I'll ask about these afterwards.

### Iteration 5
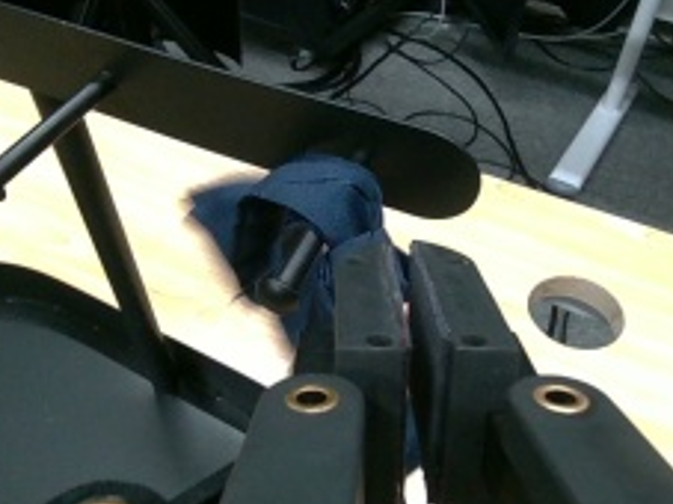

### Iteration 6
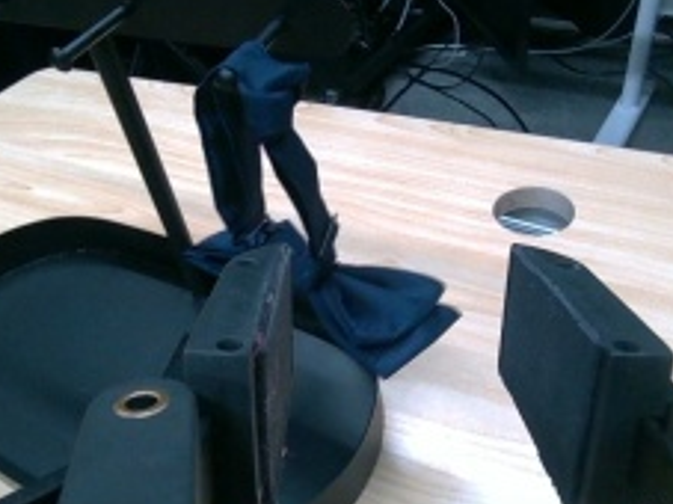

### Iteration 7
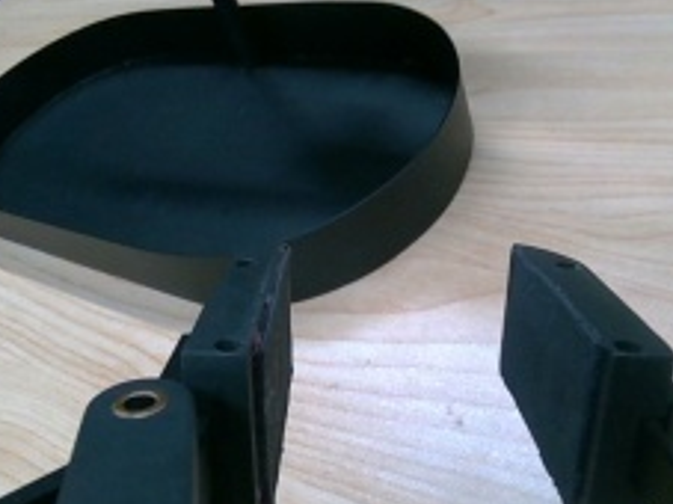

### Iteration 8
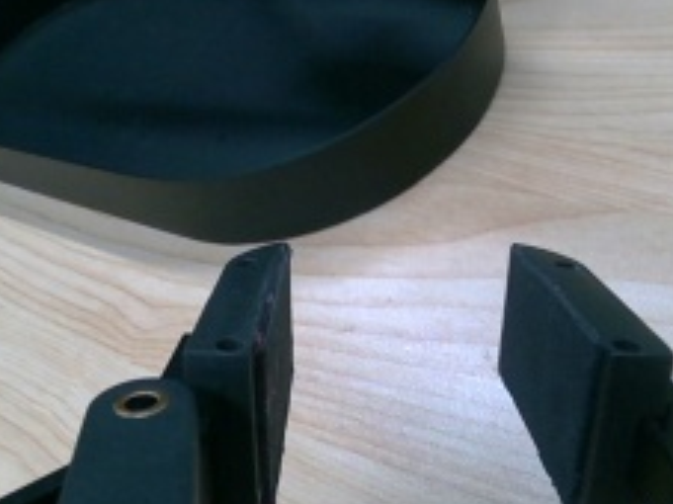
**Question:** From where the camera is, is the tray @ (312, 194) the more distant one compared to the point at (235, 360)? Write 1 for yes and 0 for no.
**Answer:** 1

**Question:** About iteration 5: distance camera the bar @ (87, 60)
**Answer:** ~0.16 m

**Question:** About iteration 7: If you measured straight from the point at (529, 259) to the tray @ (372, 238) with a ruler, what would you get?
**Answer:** ~0.12 m

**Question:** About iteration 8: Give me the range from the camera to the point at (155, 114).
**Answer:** ~0.27 m

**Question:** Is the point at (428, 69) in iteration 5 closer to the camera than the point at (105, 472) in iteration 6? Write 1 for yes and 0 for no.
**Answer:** 0

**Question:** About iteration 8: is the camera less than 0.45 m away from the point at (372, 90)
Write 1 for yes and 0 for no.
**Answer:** 1

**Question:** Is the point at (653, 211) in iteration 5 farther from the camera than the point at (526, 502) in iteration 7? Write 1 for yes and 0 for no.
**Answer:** 1

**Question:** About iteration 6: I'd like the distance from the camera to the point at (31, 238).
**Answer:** ~0.42 m

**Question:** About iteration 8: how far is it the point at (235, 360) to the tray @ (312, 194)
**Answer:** ~0.12 m

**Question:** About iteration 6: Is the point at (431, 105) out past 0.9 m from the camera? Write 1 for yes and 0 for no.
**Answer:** 1

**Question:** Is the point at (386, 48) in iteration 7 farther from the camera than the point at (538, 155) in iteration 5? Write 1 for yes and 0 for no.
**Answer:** 0

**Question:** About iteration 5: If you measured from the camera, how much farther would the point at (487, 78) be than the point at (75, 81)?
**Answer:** ~1.53 m

